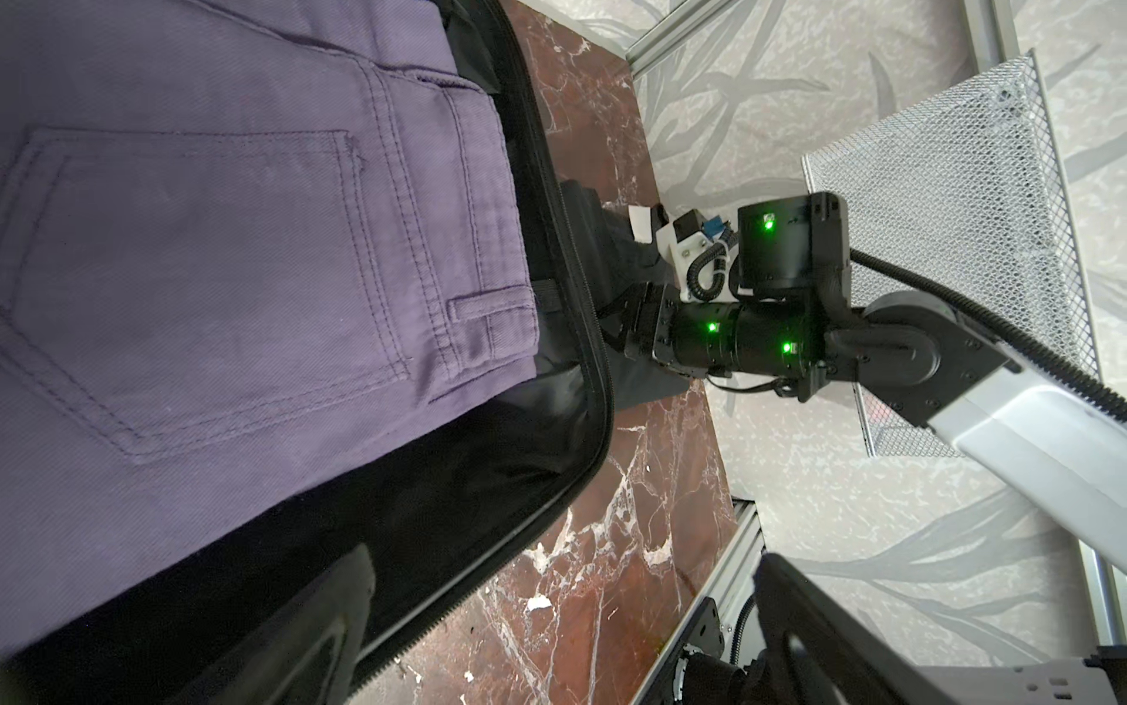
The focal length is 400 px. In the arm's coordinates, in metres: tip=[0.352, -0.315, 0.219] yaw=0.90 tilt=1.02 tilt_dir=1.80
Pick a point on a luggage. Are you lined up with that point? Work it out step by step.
Luggage: at (436, 510)
Spot straight below the gripper: (316, 516)
Offset right in the picture ≈ 0.063 m
Offset up in the picture ≈ 0.000 m
Picture right, in the arm's axes = (cos(yaw), sin(yaw)) = (cos(0.90), sin(0.90)) = (0.622, 0.783)
Picture up, in the arm's axes = (-sin(yaw), cos(yaw)) = (-0.783, 0.622)
Move = offset right × picture right + offset up × picture up = 0.063 × (0.622, 0.783) + 0.000 × (-0.783, 0.622) = (0.039, 0.049) m
Target = tip + move = (0.352, -0.315) + (0.039, 0.049) = (0.391, -0.266) m
Length of the move = √(0.039² + 0.049²) = 0.063 m
Lined up (within 0.02 m)? 0.063 ≥ 0.02, so no
